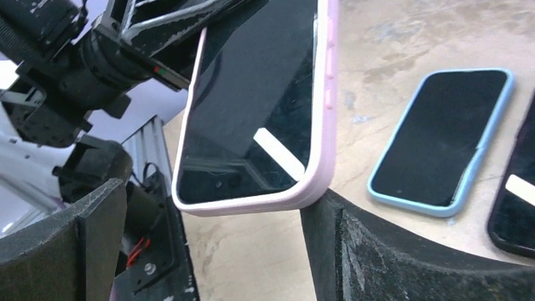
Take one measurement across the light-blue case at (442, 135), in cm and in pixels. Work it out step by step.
Physical span ~ 7.9 cm
Edge pixels: (401, 117), (484, 153)
Apparent span = sqrt((484 - 401)**2 + (153 - 117)**2) = 90 px
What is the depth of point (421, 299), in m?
0.062
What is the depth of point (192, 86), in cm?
18.1
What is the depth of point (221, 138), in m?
0.151
